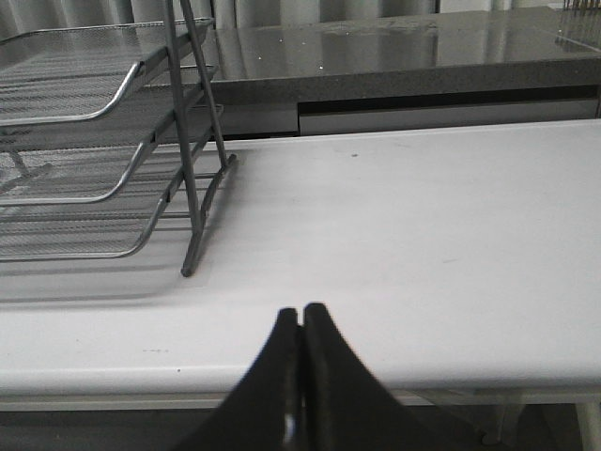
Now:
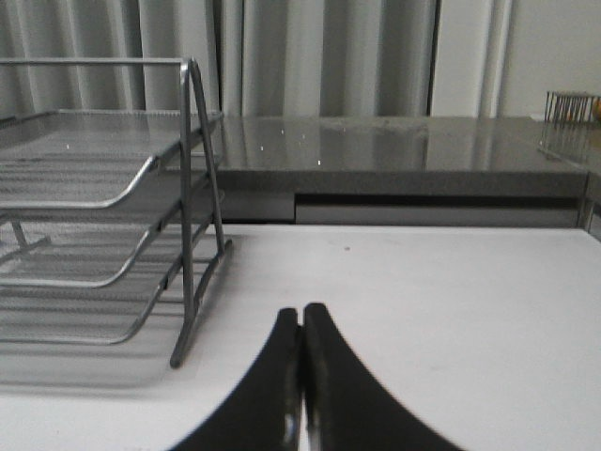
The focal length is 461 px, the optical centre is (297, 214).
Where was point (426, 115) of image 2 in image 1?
[435, 12]
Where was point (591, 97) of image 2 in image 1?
out of view
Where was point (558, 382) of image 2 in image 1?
[572, 268]
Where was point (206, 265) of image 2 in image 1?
[210, 180]
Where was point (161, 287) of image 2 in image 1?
[164, 201]
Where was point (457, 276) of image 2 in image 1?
[469, 175]
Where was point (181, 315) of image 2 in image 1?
[189, 228]
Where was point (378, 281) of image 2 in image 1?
[387, 185]
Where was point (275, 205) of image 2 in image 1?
[278, 117]
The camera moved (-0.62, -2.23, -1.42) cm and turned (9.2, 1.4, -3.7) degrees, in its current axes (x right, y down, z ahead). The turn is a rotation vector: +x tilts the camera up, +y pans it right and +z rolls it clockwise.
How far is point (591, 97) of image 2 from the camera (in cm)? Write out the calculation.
Same point in image 1: out of view, so can't triangulate
Estimated depth ≈ 119.0 cm
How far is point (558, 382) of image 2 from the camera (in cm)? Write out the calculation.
Same point in image 1: (572, 268)
Lens distortion: small
With the camera's turn undone = (572, 268) rotated by (-9.2, -1.4, 3.7) degrees = (560, 362)
Parallax in y = 362 − 382 = -20 px
Pixels from centre = 362 − 214 = 148 px
Depth = (focal length × move down − pixels from centre × move ahead) ÷ parallax = (461 × (-2.23) − 148 × (-1.42)) ÷ (-20) = (-1028.03 − (-210.16)) ÷ (-20) = -817.87 ÷ (-20) = 40.9 cm
